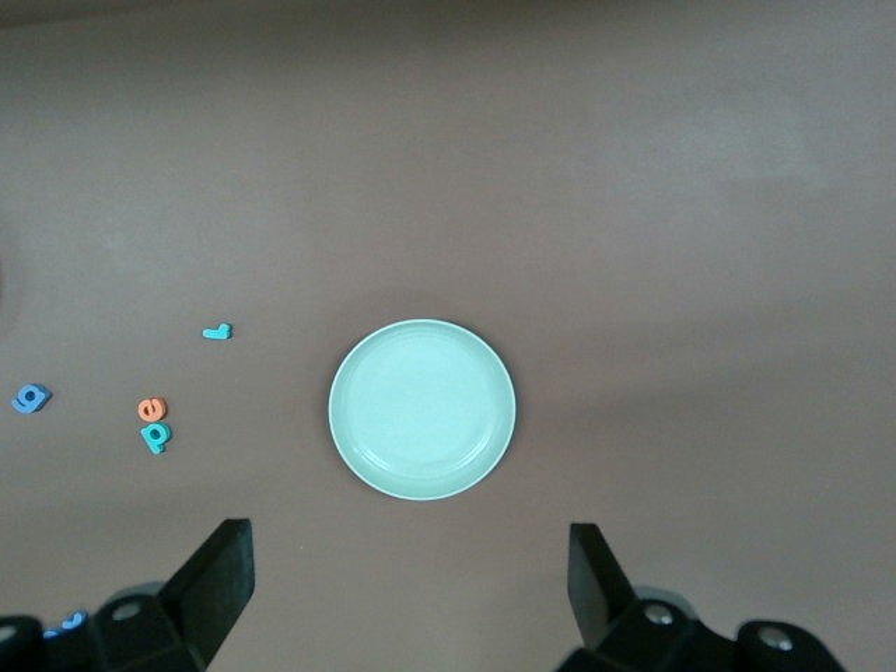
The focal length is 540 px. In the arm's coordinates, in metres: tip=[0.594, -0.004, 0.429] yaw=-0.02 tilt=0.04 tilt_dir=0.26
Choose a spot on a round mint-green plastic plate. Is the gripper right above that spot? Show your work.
Round mint-green plastic plate: pixel (422, 395)
Where the gripper would land: (420, 353)
Error right in the image ≈ 0.000 m
Error up in the image ≈ -0.047 m
Image right, in the arm's axes = (cos(yaw), sin(yaw)) = (cos(-0.02), sin(-0.02)) = (1.000, -0.020)
Image up, in the arm's axes = (-sin(yaw), cos(yaw)) = (0.020, 1.000)
Move = error right × image right + error up × image up = 0.000 × (1.000, -0.020) + (-0.047) × (0.020, 1.000) = (-0.001, -0.047) m
New position = tip + move = (0.594, -0.004) + (-0.001, -0.047) = (0.593, -0.051) m
Length of the move = √((-0.001)² + (-0.047)²) = 0.047 m
Lined up (within 0.02 m)? 0.047 ≥ 0.02, so no
